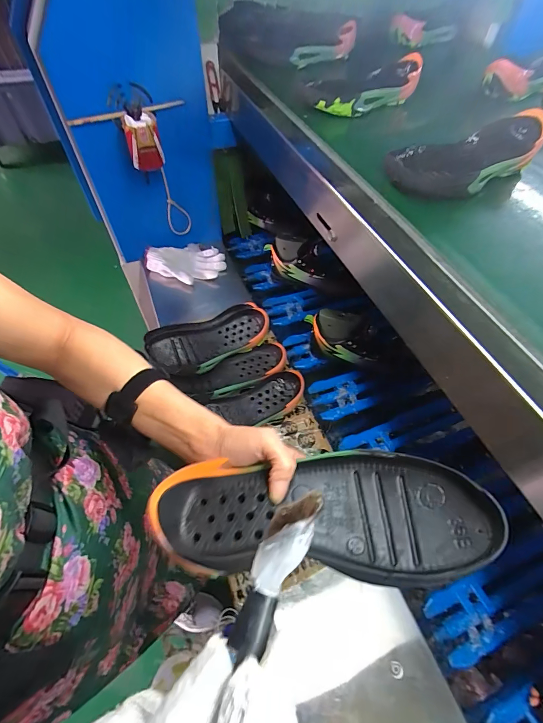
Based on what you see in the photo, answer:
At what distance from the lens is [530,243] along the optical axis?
0.411m

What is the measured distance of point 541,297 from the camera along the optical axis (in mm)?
348

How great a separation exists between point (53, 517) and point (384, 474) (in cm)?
30.3

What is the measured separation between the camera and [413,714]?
1.472ft

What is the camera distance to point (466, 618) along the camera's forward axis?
0.522 metres

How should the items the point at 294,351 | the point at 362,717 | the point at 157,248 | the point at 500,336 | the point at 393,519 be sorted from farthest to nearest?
the point at 157,248, the point at 294,351, the point at 362,717, the point at 500,336, the point at 393,519

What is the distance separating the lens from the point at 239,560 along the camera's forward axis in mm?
253

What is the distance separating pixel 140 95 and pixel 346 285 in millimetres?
579

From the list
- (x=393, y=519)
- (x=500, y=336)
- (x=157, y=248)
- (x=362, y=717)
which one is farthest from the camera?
(x=157, y=248)

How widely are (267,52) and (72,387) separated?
767mm

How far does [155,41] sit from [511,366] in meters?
0.857

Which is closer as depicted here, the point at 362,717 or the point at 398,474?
the point at 398,474

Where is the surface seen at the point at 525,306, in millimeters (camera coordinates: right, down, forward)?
(250, -54, 339)

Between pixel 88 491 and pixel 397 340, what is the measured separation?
58.4cm

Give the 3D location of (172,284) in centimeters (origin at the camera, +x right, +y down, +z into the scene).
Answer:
(-26.0, -20.3, 90.9)

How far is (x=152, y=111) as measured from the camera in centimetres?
70.0

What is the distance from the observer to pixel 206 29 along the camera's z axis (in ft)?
2.281

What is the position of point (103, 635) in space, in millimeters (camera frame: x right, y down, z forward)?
(-192, 314, 395)

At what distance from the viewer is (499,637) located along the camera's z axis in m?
0.521

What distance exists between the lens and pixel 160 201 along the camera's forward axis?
84.6 centimetres

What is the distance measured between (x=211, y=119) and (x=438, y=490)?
846 mm

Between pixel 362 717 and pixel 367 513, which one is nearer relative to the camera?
pixel 367 513
